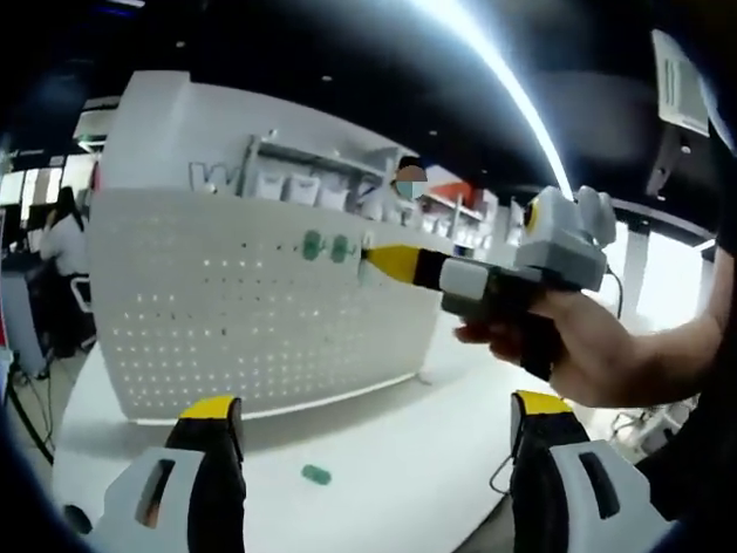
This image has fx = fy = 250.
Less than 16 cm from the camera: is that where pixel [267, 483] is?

No

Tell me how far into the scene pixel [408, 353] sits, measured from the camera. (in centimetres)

59.1 cm

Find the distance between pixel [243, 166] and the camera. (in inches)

89.9 in

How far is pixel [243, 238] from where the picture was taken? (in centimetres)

30.5 cm

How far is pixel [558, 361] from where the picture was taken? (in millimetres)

141 mm

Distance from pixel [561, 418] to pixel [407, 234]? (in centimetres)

44.8 cm

